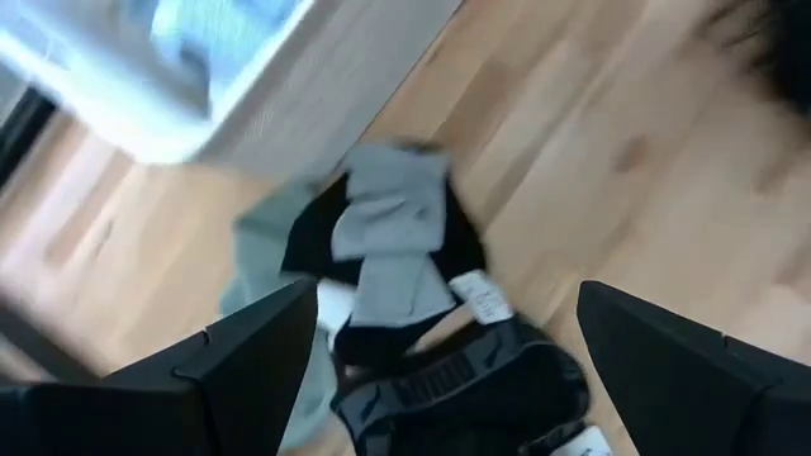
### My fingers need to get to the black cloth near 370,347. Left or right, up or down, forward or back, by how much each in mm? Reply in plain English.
To get to the black cloth near 370,347: 42 millimetres left, 152 millimetres down and 191 millimetres forward.

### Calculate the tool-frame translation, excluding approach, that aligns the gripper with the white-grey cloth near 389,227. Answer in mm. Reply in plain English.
To center the white-grey cloth near 389,227 on the tool axis, the gripper moves 26 millimetres left and 59 millimetres down.

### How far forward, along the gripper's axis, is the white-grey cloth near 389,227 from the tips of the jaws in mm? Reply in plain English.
Estimated 227 millimetres.

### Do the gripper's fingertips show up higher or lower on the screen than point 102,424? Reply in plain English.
The gripper's fingertips are higher in the photo.

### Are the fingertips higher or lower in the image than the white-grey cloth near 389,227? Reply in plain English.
The fingertips are lower in the image.

